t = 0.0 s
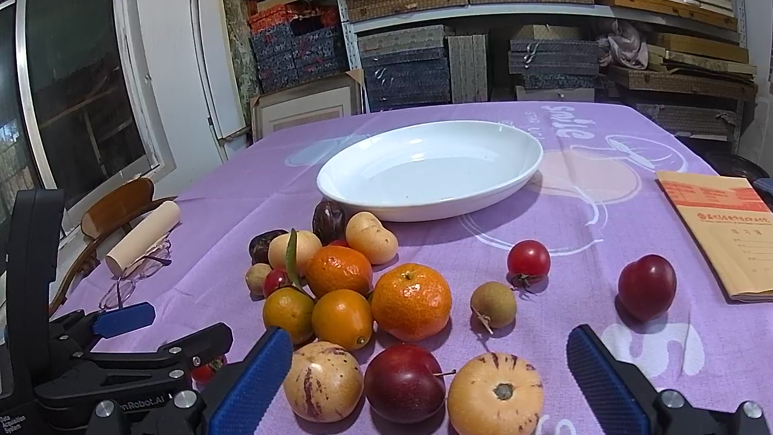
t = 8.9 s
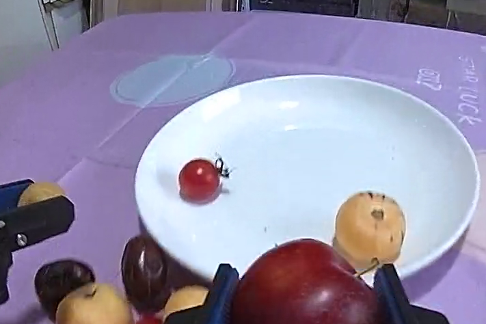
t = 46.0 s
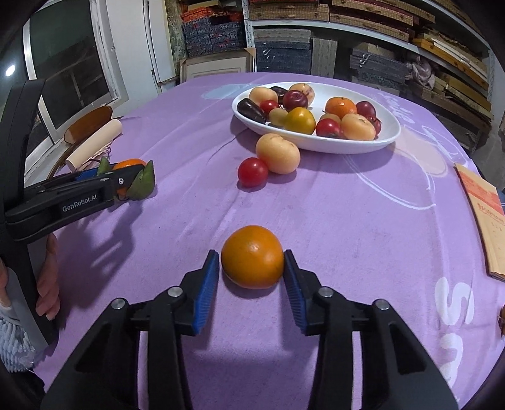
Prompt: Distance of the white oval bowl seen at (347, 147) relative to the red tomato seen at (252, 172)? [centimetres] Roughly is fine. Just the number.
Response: 10

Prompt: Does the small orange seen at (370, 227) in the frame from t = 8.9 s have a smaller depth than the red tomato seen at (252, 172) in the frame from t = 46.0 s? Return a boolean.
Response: false

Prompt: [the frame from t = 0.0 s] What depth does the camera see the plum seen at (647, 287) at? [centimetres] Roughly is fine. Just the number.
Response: 16

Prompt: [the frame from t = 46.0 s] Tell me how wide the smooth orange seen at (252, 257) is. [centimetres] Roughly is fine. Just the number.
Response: 4

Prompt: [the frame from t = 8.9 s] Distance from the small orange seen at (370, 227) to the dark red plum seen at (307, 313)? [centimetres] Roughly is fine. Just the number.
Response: 16

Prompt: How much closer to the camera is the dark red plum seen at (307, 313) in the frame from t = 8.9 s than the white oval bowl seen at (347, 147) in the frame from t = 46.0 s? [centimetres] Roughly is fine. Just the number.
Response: 8

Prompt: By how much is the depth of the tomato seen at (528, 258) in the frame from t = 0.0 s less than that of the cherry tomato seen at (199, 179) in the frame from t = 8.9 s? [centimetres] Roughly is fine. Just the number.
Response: 9

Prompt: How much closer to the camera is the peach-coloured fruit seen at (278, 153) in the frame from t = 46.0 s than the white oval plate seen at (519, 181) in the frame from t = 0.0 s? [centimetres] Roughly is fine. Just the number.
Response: 12

